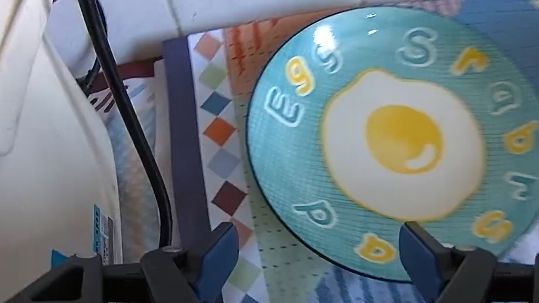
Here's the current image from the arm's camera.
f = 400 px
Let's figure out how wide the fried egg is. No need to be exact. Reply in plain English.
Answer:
About 11 cm across.
